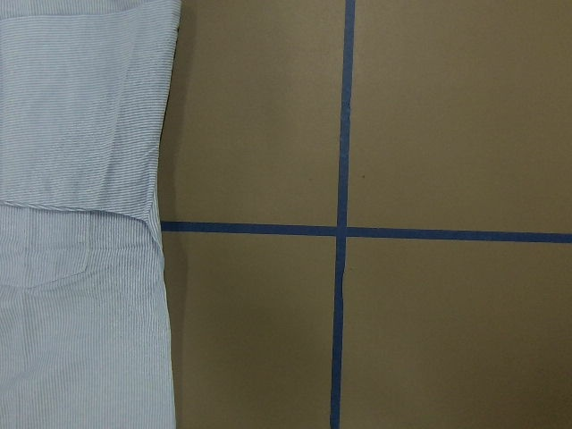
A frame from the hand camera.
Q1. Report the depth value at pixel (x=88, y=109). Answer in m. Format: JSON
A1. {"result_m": 0.412}

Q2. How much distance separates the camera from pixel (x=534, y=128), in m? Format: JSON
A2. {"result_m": 0.428}

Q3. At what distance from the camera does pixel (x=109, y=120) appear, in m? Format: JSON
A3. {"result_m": 0.410}

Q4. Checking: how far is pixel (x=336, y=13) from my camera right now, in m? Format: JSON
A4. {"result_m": 0.425}

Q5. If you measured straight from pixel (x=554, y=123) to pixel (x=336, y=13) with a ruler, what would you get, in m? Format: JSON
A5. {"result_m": 0.254}

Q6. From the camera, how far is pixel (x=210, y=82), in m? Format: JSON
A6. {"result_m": 0.419}

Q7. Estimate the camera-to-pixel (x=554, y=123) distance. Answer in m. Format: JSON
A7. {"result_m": 0.429}

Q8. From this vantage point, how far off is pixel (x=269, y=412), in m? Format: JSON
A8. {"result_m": 0.411}

